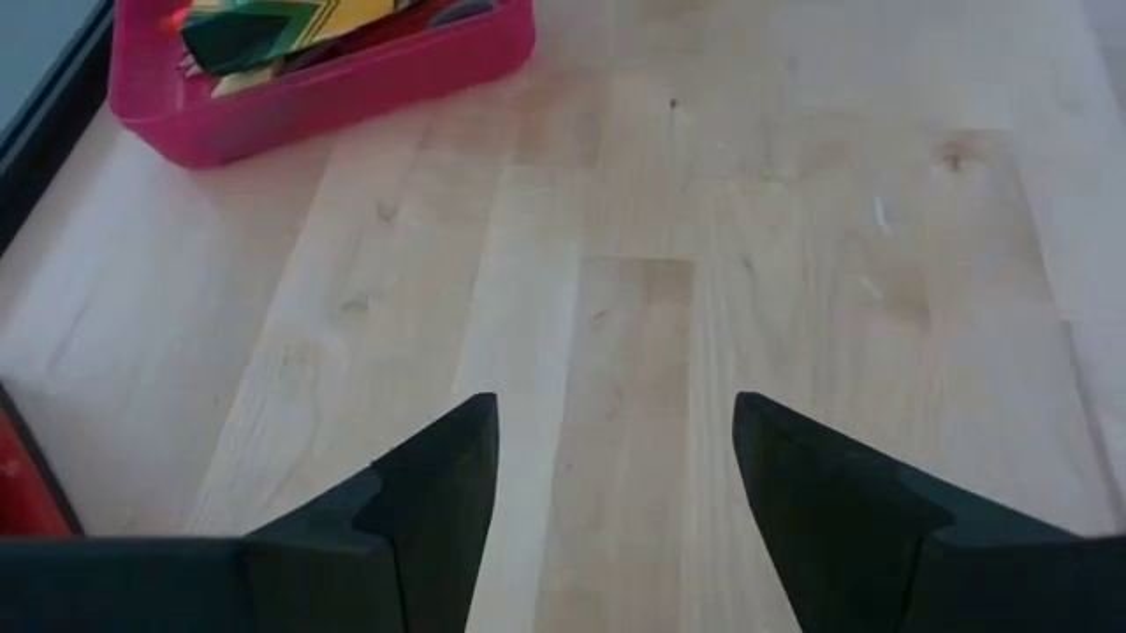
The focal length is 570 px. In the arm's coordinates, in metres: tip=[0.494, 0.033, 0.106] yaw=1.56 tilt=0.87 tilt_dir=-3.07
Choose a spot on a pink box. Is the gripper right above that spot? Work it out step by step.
Pink box: at (204, 130)
Going straight down, the gripper lands at: (626, 522)
Error right in the image ≈ -0.196 m
Error up in the image ≈ 0.182 m
Image right, in the arm's axes = (cos(yaw), sin(yaw)) = (cos(1.56), sin(1.56)) = (0.011, 1.000)
Image up, in the arm's axes = (-sin(yaw), cos(yaw)) = (-1.000, 0.011)
Move = error right · image right + error up · image up = -0.196 · (0.011, 1.000) + 0.182 · (-1.000, 0.011) = (-0.184, -0.194) m
Target = tip + move = (0.494, 0.033) + (-0.184, -0.194) = (0.310, -0.161) m
Length of the move = √((-0.184)² + (-0.194)²) = 0.267 m
Lined up (within 0.02 m)? 0.267 ≥ 0.02, so no
